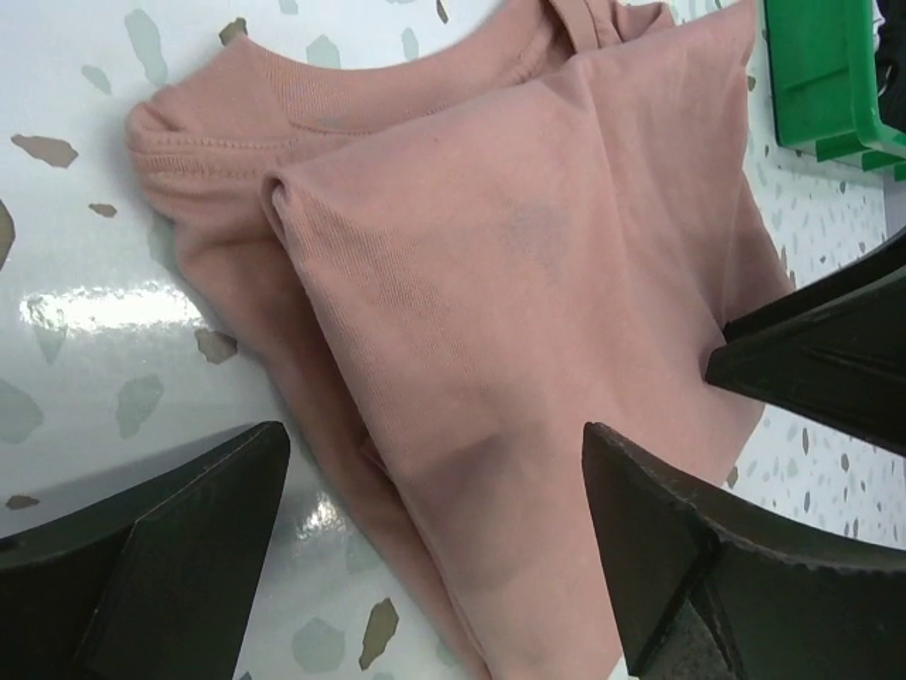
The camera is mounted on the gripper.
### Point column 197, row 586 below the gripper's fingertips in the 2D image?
yes

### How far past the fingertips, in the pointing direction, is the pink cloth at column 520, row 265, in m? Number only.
0.044

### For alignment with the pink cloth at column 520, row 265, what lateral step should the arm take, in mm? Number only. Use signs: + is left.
-25

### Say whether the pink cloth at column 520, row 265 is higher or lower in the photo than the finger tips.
higher

